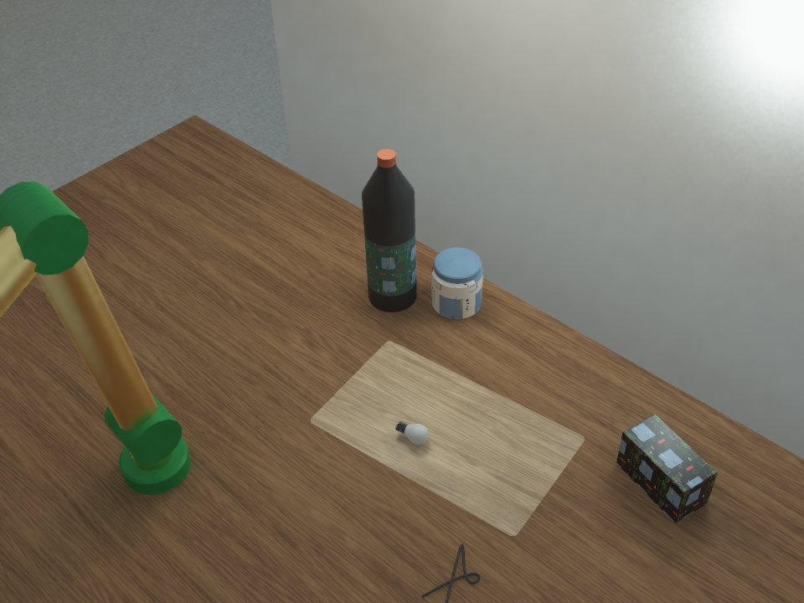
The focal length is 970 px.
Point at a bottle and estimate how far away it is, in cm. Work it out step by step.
Location: (389, 236)
Endpoints: (364, 231), (414, 229)
Apparent span = sqrt((414 - 364)**2 + (231 - 229)**2) = 50 px
Real span ~ 8.4 cm
Distance = focal length * real span / apparent span = 970 * 8.4 / 50 = 163.0 cm
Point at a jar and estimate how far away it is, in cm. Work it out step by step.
Location: (457, 283)
Endpoints: (457, 247), (457, 318)
Apparent span = 318 - 247 = 71 px
Real span ~ 12.5 cm
Distance = focal length * real span / apparent span = 970 * 12.5 / 71 = 170.8 cm
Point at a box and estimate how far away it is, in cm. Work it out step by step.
Location: (666, 468)
Endpoints: (628, 430), (703, 505)
Apparent span = sqrt((703 - 628)**2 + (505 - 430)**2) = 106 px
Real span ~ 15.0 cm
Distance = focal length * real span / apparent span = 970 * 15.0 / 106 = 137.3 cm
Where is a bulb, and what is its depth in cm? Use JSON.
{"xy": [413, 432], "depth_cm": 150.4}
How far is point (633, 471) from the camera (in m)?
1.451
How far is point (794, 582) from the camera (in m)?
1.335
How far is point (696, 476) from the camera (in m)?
1.373
